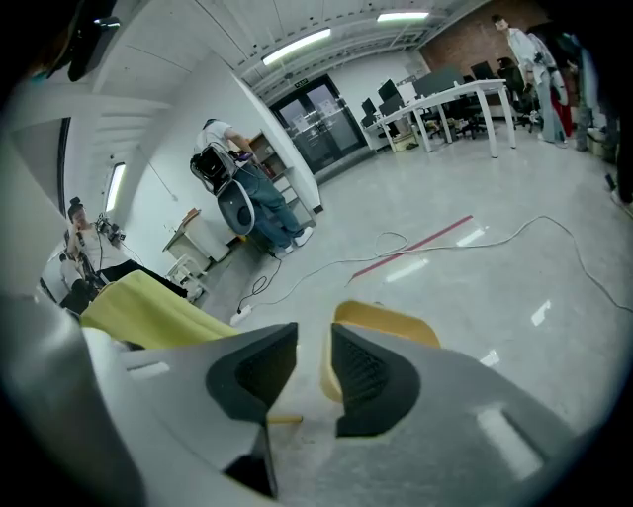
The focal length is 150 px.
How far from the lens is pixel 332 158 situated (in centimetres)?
376.1

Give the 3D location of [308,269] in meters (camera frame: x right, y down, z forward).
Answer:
(-0.043, 0.162, 1.143)

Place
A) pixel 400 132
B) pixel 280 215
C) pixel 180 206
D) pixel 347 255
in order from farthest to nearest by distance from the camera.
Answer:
pixel 400 132 → pixel 180 206 → pixel 280 215 → pixel 347 255

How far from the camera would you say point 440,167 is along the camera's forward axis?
119.0cm

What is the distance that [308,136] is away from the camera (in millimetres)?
3457

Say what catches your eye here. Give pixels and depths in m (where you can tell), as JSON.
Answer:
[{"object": "container", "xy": [386, 319]}, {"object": "red strip", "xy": [441, 233], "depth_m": 0.683}]

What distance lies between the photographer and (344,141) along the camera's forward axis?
350.2 centimetres

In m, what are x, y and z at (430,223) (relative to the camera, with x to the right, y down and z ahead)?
(0.733, -0.161, 0.784)

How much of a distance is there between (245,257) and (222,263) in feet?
1.189

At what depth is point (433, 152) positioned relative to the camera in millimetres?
1573

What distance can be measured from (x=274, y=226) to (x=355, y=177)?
6.318ft

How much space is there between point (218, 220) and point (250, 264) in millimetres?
1018

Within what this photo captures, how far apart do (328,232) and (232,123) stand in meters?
1.840

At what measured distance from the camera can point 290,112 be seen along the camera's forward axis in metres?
3.109

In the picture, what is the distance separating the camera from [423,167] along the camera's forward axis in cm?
140.2

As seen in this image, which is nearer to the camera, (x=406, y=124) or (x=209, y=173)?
(x=209, y=173)

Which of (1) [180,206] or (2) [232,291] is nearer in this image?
(2) [232,291]

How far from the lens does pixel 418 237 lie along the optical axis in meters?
0.767
